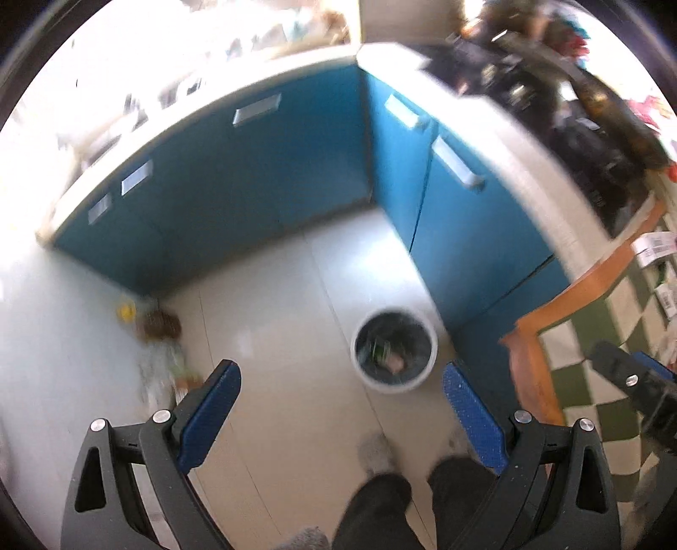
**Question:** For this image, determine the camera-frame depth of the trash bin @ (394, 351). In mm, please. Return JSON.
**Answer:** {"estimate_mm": 824}

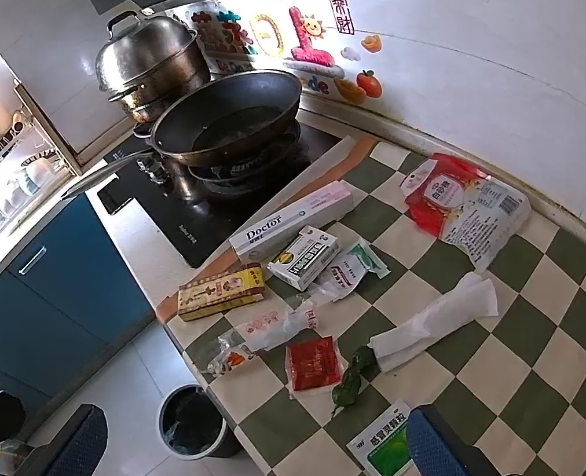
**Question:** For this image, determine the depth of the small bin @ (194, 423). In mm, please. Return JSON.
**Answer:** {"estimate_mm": 1033}

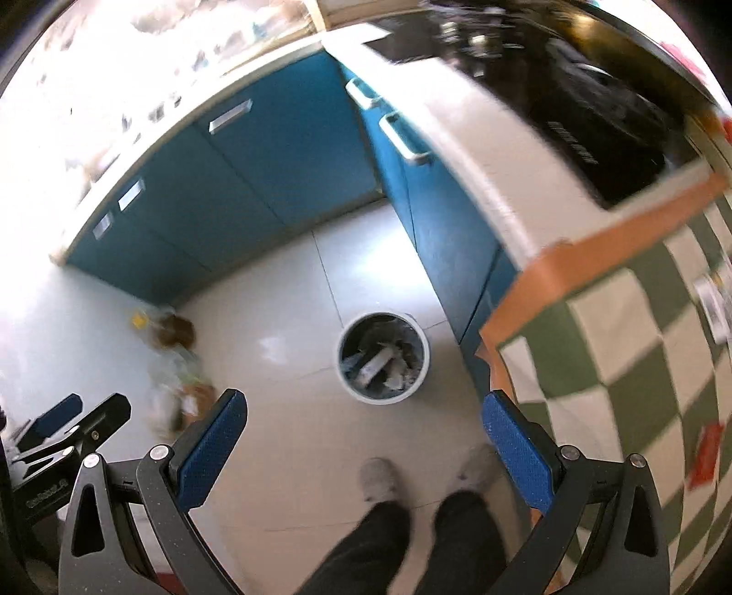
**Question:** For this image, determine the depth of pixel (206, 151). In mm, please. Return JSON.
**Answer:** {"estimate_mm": 642}

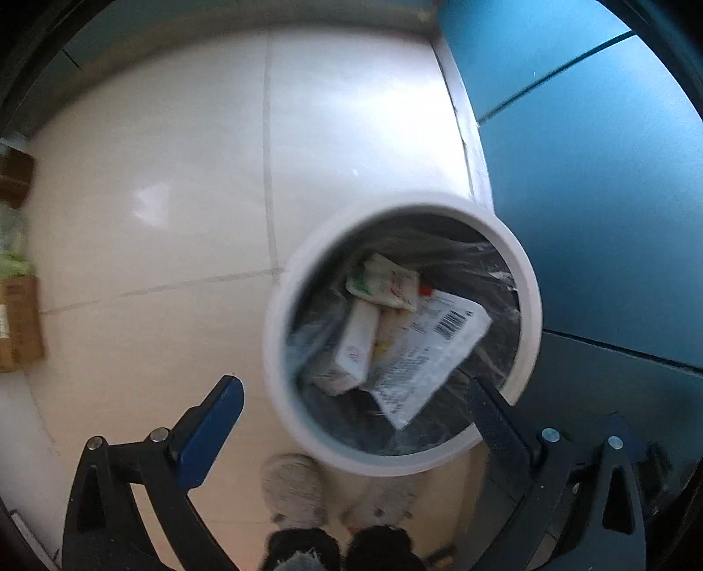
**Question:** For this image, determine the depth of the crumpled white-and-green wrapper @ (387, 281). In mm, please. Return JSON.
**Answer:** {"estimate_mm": 327}

